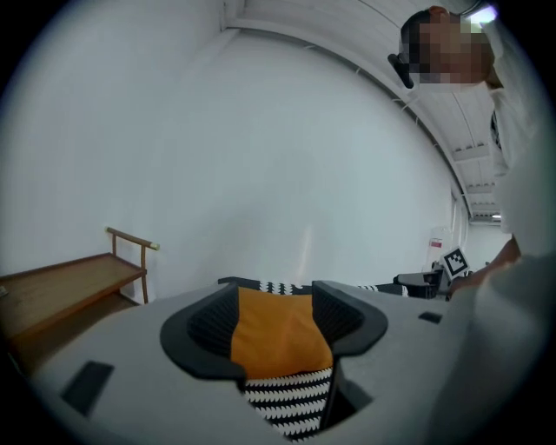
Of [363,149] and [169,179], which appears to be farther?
[363,149]

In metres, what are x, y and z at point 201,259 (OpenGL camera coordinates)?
(-0.396, -0.210, -0.630)

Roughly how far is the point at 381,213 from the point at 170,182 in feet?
4.686

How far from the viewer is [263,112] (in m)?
0.676

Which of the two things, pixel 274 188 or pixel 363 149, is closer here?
pixel 274 188

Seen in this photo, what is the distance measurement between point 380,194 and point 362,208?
0.784ft

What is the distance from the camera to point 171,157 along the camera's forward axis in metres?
0.578

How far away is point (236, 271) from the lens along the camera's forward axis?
2.191 ft

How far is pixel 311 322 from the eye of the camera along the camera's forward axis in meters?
0.495

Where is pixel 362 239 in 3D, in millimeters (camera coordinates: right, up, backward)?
(613, -137, -820)

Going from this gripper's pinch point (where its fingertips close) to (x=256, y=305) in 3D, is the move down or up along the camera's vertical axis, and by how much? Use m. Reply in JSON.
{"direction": "down", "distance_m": 0.322}

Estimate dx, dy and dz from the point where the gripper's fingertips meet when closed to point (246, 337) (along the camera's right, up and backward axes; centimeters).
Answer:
(-12.1, -40.4, -29.2)

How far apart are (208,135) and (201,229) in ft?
1.729

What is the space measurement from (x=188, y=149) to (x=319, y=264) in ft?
3.319

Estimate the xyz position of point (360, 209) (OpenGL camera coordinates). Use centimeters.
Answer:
(59.1, 7.1, -81.4)

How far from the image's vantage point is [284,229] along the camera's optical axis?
715 mm

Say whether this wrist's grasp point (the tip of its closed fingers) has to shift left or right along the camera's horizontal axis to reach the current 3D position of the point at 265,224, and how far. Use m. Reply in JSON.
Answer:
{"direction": "left", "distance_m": 0.062}

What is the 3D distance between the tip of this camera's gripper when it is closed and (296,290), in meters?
0.679

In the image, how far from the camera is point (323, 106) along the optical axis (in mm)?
758

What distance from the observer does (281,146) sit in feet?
2.304

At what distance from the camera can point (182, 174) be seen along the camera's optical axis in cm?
59.8

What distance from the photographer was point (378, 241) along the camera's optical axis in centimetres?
85.4

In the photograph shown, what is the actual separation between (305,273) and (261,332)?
16.22 inches

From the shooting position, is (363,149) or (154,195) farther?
(363,149)

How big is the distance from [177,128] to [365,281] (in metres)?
1.642
